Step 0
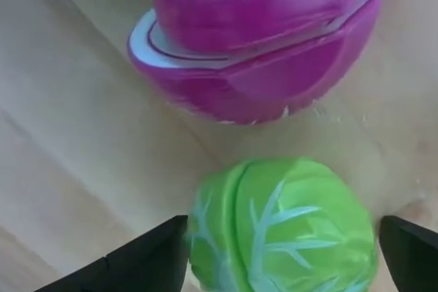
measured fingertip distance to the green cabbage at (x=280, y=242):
1.3 inches
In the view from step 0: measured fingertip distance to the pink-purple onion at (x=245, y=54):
2.7 inches
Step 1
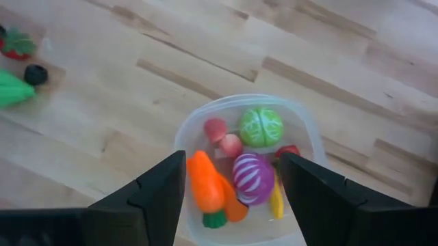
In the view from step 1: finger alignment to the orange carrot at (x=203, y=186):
1.0 inches left / 3.7 inches down
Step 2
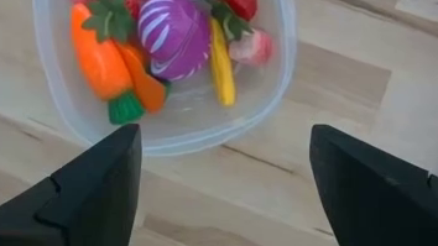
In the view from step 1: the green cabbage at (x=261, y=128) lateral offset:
1.5 inches right
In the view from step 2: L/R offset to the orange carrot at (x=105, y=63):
2.9 inches left
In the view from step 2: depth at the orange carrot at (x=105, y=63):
10.8 inches
